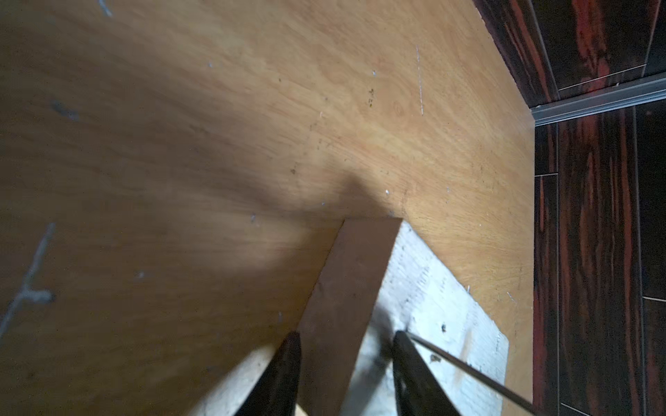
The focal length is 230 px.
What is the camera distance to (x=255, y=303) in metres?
0.095

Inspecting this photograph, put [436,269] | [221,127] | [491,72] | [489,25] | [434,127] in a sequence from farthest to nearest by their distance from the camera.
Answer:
[489,25] > [491,72] > [434,127] > [436,269] > [221,127]

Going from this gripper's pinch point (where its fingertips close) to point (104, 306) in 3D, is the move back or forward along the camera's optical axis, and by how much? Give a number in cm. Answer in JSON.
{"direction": "back", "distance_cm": 2.9}

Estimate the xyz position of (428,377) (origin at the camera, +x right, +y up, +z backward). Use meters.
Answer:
(0.026, -0.046, -0.068)

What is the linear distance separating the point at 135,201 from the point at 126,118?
0.077 ft

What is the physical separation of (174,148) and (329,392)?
9.4cm

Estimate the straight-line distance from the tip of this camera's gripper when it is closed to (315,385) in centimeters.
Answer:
1.7

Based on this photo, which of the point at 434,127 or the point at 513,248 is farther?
the point at 513,248

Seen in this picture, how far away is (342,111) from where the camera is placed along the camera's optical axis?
0.423 ft

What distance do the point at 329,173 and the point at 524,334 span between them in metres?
0.509

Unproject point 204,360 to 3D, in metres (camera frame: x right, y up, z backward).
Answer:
(-0.048, -0.050, -0.083)

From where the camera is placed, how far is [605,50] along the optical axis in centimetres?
36.2

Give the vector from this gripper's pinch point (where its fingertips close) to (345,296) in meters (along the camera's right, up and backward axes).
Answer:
(0.002, 0.016, -0.003)

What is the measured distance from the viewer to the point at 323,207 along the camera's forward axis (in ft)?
0.390

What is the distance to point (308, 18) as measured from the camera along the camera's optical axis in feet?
0.376

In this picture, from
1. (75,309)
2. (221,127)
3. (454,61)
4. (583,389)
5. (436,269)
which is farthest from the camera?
(583,389)

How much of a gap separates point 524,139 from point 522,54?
133mm

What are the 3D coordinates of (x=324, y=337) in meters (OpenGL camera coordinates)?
(-0.006, -0.048, -0.094)

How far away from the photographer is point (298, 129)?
110mm

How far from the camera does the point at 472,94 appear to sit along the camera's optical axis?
26.3 centimetres

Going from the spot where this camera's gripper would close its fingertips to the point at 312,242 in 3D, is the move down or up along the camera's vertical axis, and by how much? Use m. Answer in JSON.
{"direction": "up", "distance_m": 0.035}

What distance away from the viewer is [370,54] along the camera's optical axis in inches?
5.72

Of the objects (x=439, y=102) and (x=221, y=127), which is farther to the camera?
(x=439, y=102)

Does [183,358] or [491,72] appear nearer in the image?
[183,358]

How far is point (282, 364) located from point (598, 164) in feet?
2.243

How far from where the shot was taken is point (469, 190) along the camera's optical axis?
254 mm
